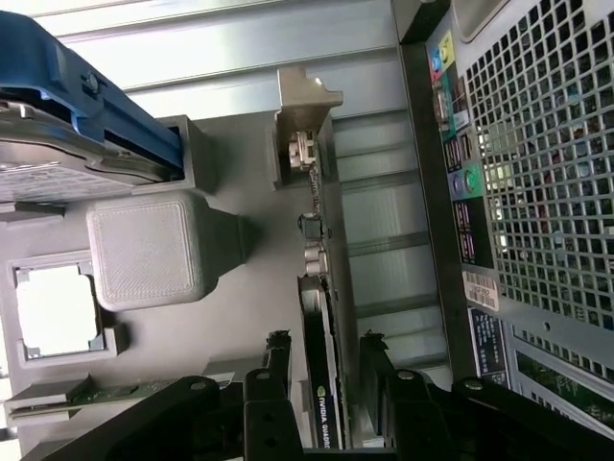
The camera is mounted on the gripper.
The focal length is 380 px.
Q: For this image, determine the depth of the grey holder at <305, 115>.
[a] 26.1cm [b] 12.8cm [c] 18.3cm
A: [b]
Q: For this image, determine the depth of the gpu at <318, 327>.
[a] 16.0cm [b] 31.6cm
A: [a]
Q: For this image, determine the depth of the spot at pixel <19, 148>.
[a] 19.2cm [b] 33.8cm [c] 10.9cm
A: [c]
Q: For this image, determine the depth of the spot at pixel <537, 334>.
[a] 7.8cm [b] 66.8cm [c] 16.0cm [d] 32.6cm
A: [c]
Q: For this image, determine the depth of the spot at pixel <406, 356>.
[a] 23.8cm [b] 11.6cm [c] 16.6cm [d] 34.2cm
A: [a]
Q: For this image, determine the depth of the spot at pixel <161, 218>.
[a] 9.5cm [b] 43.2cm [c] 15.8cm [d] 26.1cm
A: [a]
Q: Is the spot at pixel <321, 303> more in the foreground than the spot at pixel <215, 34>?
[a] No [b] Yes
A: [b]
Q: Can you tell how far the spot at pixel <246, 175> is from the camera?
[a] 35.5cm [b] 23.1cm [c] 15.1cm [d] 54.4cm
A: [b]
